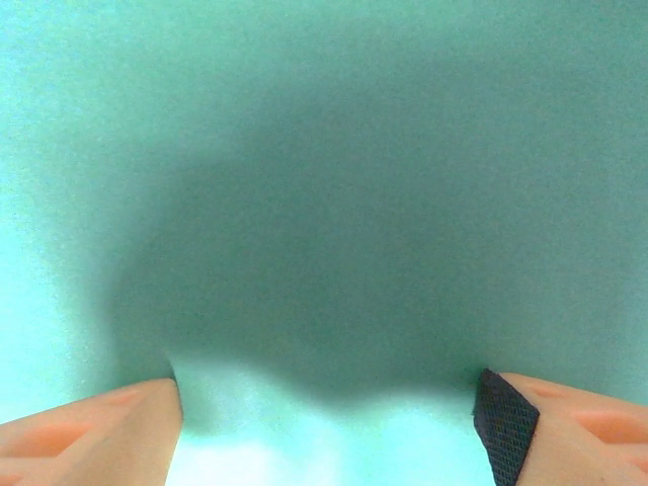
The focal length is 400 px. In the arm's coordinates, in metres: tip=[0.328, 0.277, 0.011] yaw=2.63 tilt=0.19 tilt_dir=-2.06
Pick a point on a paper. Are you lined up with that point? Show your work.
Paper: at (324, 151)
Going straight down, the gripper lands at: (332, 393)
Offset right in the image ≈ -0.001 m
Offset up in the image ≈ 0.055 m
Image right, in the arm's axes = (cos(yaw), sin(yaw)) = (cos(2.63), sin(2.63)) = (-0.872, 0.490)
Image up, in the arm's axes = (-sin(yaw), cos(yaw)) = (-0.490, -0.872)
Move = offset right × image right + offset up × image up = -0.001 × (-0.872, 0.490) + 0.055 × (-0.490, -0.872) = (-0.026, -0.048) m
Target = tip + move = (0.328, 0.277) + (-0.026, -0.048) = (0.302, 0.229) m
Length of the move = √((-0.026)² + (-0.048)²) = 0.055 m
Lined up (within 0.02 m)? 0.055 ≥ 0.02, so no
